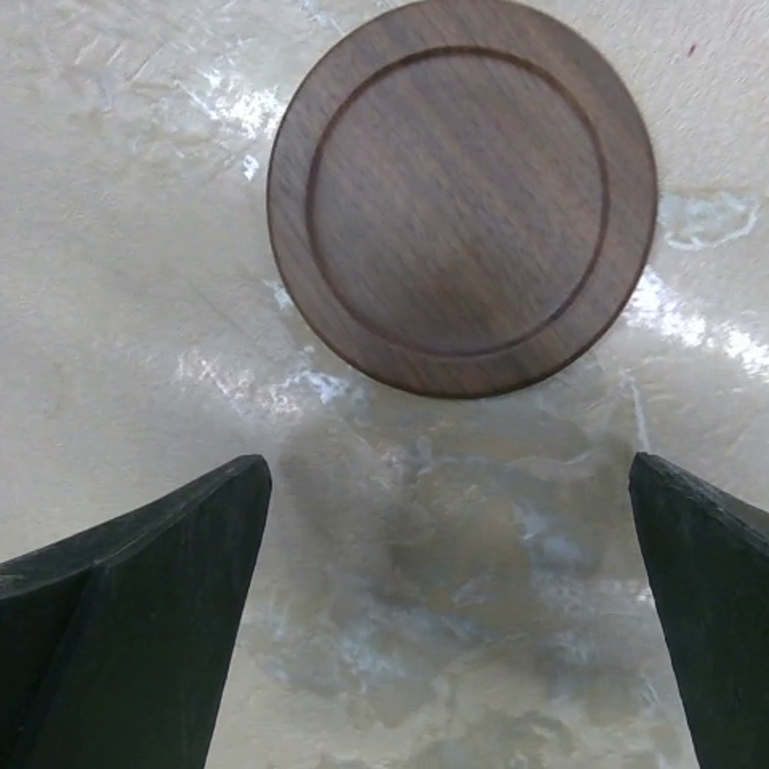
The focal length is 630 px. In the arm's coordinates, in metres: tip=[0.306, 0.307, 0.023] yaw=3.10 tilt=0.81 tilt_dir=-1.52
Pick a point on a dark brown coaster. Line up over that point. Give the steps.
Dark brown coaster: at (463, 185)
Spot straight below the gripper: (451, 463)
Error right in the picture ≈ 0.003 m
Error up in the picture ≈ 0.067 m
Picture right, in the arm's axes = (cos(yaw), sin(yaw)) = (cos(3.10), sin(3.10)) = (-0.999, 0.042)
Picture up, in the arm's axes = (-sin(yaw), cos(yaw)) = (-0.042, -0.999)
Move = error right · picture right + error up · picture up = 0.003 · (-0.999, 0.042) + 0.067 · (-0.042, -0.999) = (-0.006, -0.067) m
Target = tip + move = (0.306, 0.307) + (-0.006, -0.067) = (0.300, 0.240) m
Length of the move = √((-0.006)² + (-0.067)²) = 0.067 m
Already lined up (within 0.02 m)? 0.067 ≥ 0.02, so no
